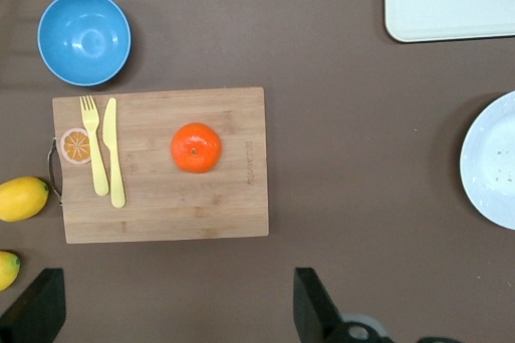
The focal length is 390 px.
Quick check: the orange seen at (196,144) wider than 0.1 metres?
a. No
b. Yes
a
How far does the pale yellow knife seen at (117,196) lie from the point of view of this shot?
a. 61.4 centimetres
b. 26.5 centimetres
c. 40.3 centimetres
a
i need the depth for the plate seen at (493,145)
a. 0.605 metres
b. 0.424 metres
a
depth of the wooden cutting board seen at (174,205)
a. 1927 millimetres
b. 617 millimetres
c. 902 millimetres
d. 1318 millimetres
b
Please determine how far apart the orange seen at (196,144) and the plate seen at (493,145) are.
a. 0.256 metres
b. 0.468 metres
b
